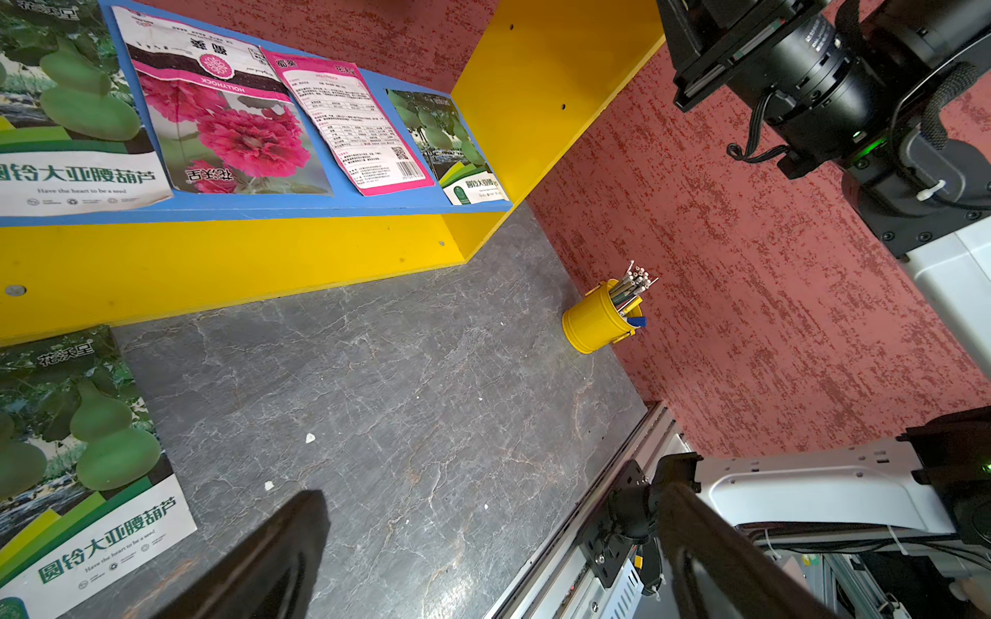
What's the approach-axis offset to the blue board near (x=191, y=207) from the fingertips?
[A] 2.6cm
[B] 9.5cm
[C] 5.0cm
[D] 17.9cm
[D]
Horizontal and vertical move so the jaws point at the blue board near (x=191, y=207)?
[A] left by 20.6cm, then down by 3.8cm
[B] right by 20.6cm, then down by 3.8cm
[C] right by 20.6cm, then up by 3.8cm
[D] left by 20.6cm, then up by 3.8cm
[D]
